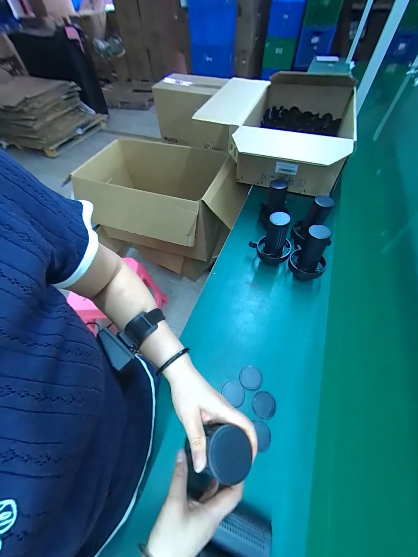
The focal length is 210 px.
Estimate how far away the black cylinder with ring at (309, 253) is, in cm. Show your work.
Endpoints: (330, 229), (295, 278)
Actual span ≈ 16.6 cm
Apparent span = √((330 − 295)² + (278 − 229)²) = 60 px
Distance = focal length × actual span / apparent span = 210 × 16.6 / 60 = 58.1 cm
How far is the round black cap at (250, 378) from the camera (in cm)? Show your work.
Endpoints: (250, 365), (250, 390)
Actual span ≈ 5.8 cm
Apparent span = 390 − 365 = 25 px
Distance = focal length × actual span / apparent span = 210 × 5.8 / 25 = 48.7 cm
